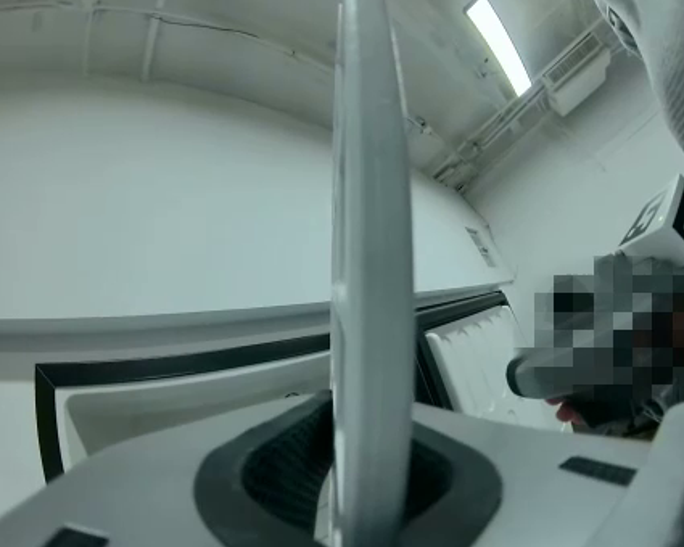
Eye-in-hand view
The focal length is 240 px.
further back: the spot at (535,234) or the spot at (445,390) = The spot at (535,234)
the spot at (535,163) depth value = 1146 mm
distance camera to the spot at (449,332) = 366 mm
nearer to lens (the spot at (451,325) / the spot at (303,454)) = The spot at (303,454)
